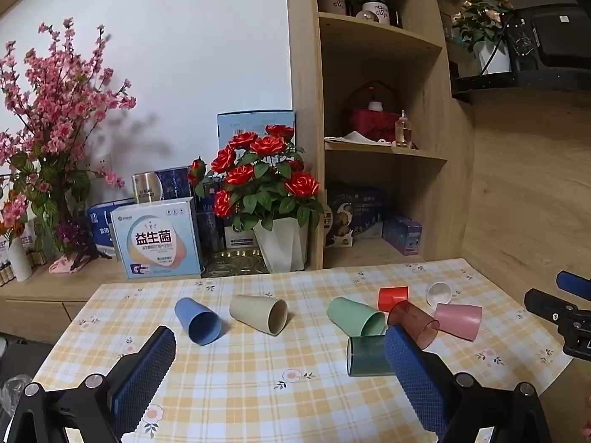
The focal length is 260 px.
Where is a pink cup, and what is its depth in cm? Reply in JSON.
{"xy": [461, 321], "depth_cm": 40.8}
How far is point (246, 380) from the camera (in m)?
0.385
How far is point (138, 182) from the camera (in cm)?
76.0
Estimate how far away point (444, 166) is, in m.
0.652
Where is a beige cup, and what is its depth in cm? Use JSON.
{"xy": [262, 313], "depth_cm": 46.6}
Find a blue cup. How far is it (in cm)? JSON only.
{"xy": [204, 330], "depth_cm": 48.9}
